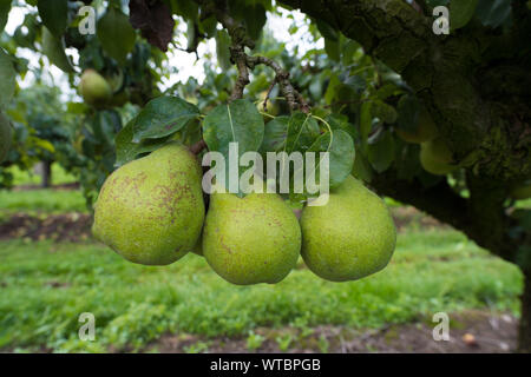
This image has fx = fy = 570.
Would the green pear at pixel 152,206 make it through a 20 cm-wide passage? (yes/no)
yes

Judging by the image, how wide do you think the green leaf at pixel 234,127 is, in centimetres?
4.3 cm

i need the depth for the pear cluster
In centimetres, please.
41.2 cm

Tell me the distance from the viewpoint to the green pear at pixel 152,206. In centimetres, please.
39.8 cm

